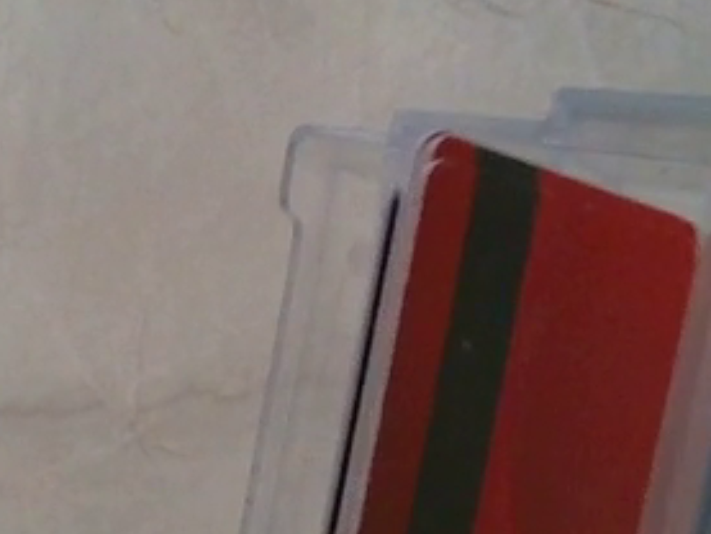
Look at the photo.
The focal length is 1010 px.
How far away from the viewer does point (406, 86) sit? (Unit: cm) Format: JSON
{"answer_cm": 19.5}
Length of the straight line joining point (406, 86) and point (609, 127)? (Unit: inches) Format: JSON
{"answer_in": 1.5}
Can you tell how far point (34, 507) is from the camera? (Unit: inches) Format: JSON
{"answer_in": 8.5}
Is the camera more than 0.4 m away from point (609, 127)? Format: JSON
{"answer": false}
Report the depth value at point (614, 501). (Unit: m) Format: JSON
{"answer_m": 0.122}
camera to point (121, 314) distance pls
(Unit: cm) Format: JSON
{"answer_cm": 21.3}
